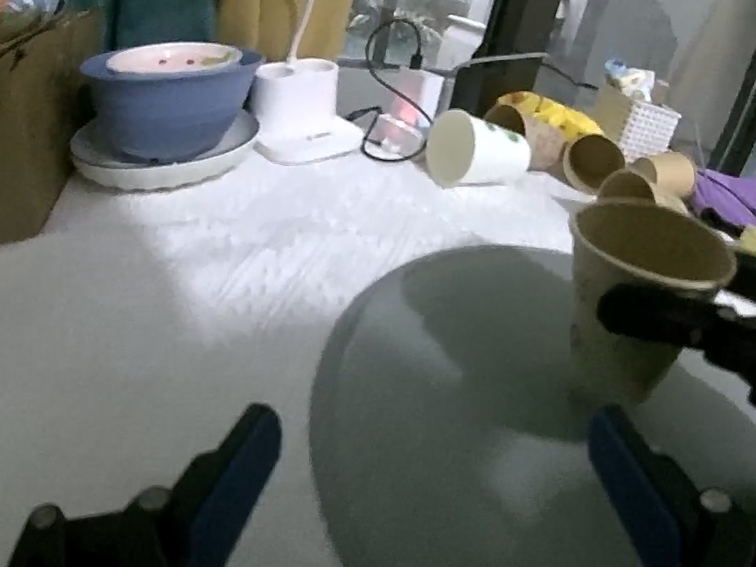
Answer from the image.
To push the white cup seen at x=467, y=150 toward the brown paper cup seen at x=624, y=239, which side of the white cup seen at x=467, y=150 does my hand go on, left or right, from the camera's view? left
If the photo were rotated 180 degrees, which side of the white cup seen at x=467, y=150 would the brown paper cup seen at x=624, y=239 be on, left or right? left
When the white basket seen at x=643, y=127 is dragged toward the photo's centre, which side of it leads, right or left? left
